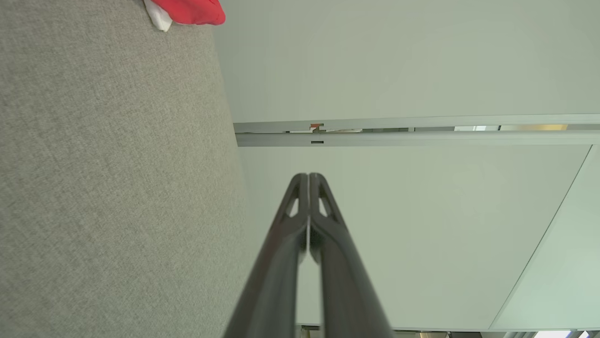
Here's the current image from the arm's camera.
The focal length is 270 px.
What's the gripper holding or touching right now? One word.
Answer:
Nothing
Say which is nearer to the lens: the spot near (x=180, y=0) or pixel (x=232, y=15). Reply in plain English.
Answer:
The spot near (x=180, y=0), I think.
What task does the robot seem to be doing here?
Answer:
It's unclear, as the open gripper is just pointed toward some pale panels and a grey surface.
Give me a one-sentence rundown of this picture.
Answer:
A dark two-finger gripper points toward pale panels with a gap between them, next to a grey textured surface with something red and white at its top edge.
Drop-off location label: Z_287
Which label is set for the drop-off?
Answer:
Z_287
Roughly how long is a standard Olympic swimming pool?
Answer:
An Olympic swimming pool is 50 metres long.
